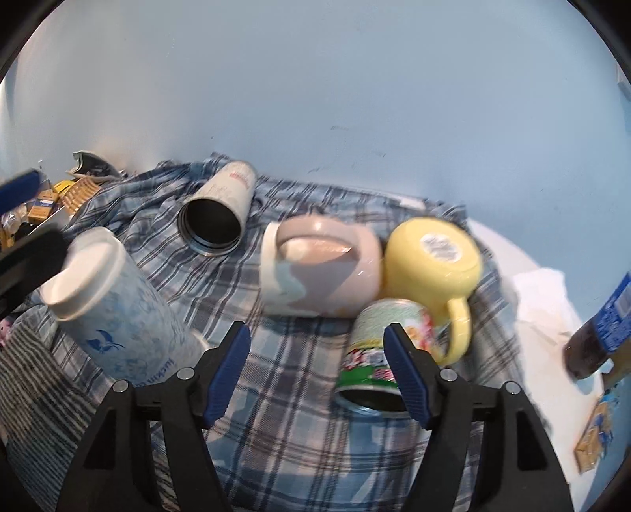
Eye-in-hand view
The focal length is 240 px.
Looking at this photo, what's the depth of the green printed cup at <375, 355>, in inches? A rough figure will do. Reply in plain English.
From where the picture was taken, the green printed cup at <375, 355> is about 5 inches away.
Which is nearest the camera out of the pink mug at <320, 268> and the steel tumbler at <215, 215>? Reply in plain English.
Between the steel tumbler at <215, 215> and the pink mug at <320, 268>, the nearer to the camera turns out to be the pink mug.
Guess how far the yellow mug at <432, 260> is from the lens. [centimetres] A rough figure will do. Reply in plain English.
The camera sees the yellow mug at <432, 260> at a depth of 15 centimetres.
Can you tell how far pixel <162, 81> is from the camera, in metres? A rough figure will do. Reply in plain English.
In camera coordinates, pixel <162, 81> has a depth of 0.32 metres.
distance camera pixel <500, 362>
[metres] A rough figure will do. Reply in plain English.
Pixel <500, 362> is at a depth of 0.14 metres.
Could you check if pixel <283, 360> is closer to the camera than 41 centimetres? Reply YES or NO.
YES.
